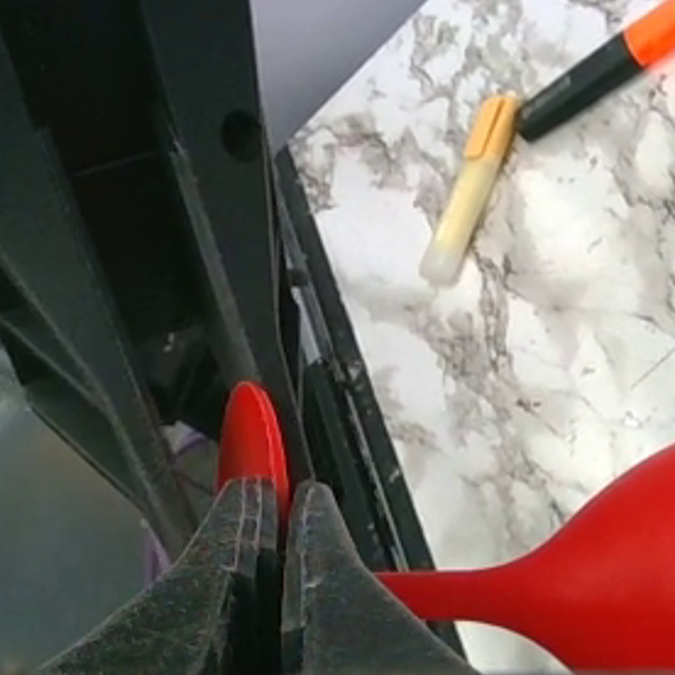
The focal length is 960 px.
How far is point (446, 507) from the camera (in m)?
0.47
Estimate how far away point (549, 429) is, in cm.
44.1
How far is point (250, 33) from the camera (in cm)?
17.7
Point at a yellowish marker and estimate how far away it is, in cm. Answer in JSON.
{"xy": [492, 133], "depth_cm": 54.5}
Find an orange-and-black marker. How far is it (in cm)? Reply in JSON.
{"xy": [661, 30], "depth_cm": 48.4}
